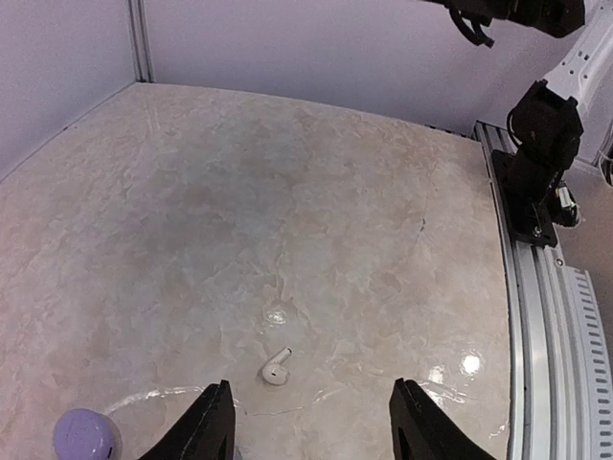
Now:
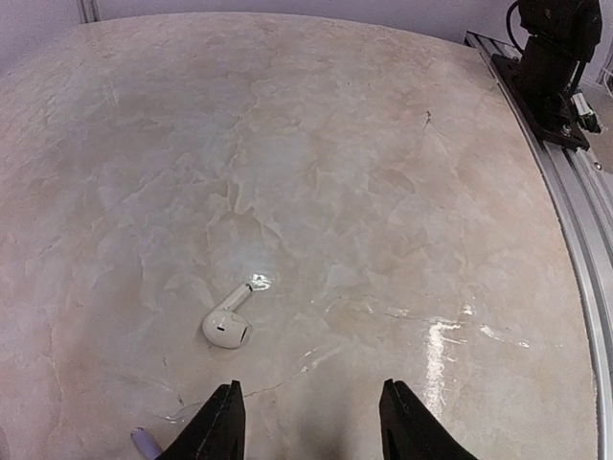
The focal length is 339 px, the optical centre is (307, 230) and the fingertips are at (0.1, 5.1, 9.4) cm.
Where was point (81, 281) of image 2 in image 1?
[178, 336]
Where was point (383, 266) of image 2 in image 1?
[371, 342]
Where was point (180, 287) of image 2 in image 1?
[246, 346]
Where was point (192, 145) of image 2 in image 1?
[250, 242]
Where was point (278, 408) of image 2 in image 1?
[301, 420]
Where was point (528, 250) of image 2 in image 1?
[475, 335]
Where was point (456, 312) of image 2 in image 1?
[413, 374]
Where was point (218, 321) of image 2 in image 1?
[271, 370]
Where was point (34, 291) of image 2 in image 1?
[141, 339]
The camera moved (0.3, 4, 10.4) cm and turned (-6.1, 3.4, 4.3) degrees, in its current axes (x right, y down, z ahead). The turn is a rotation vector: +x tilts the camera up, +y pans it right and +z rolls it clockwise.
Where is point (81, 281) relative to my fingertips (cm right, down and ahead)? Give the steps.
In image 1: (178, 336)
Lens distortion: too large to triangulate
Estimated depth ≈ 14.7 cm
Right of the camera ≈ -11.7 cm
Down from the camera ≈ 2.6 cm
Offset = (right, down, depth) - fingertips = (-11.7, 2.6, 14.7) - (0.1, 5.1, 9.4) = (-11.8, -2.5, 5.3) cm
Between the fingers? no
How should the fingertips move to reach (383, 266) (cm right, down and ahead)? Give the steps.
In image 1: (371, 342)
Lens distortion: too large to triangulate
Estimated depth ≈ 16.3 cm
Right of the camera = (x - centre x) × depth / focal length = (383 - 307) × 16.3 / 339 = 3.7 cm
Down from the camera = (y - centre y) × depth / focal length = (266 - 230) × 16.3 / 339 = 1.7 cm
Offset = (right, down, depth) - fingertips = (3.7, 1.7, 16.3) - (0.1, 5.1, 9.4) = (3.6, -3.4, 6.9) cm
Between the fingers? no
